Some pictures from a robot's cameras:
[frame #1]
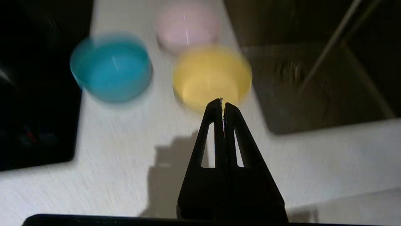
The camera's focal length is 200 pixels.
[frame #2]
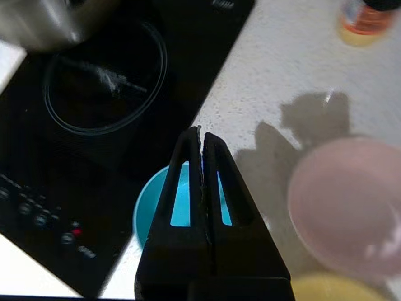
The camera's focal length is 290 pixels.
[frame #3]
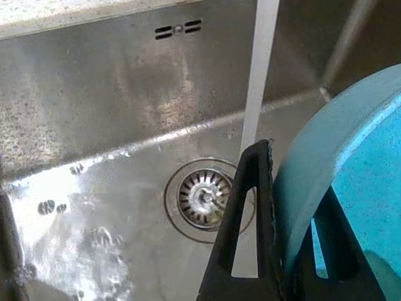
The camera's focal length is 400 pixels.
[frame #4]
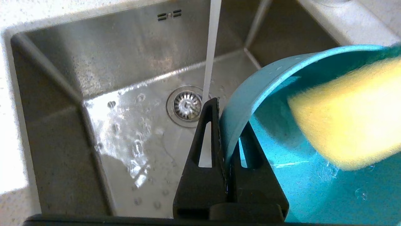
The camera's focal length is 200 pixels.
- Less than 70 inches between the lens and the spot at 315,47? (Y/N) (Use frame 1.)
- Y
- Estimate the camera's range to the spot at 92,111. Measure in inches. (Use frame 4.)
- around 18.0 inches
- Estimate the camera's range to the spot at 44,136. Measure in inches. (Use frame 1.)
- around 12.1 inches
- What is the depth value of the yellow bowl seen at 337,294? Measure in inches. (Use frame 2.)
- around 11.3 inches
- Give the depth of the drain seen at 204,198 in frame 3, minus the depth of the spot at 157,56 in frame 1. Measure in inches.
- 4.1 inches
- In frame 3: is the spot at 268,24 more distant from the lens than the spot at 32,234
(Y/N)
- N
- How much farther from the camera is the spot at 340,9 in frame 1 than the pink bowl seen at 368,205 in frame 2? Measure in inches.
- 13.6 inches
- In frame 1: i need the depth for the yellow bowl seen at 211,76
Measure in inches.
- around 14.7 inches
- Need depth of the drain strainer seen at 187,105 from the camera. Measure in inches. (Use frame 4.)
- around 19.4 inches
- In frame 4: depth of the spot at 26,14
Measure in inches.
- around 11.9 inches
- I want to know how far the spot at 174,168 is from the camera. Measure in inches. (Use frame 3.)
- around 20.3 inches
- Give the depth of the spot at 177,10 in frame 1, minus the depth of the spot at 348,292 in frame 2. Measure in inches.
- 5.5 inches
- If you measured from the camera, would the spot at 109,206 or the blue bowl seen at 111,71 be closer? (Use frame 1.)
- the spot at 109,206
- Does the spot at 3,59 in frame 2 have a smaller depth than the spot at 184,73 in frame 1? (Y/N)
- N
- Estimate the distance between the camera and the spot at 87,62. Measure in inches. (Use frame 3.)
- around 16.0 inches
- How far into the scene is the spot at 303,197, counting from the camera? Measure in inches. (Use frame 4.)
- around 6.5 inches
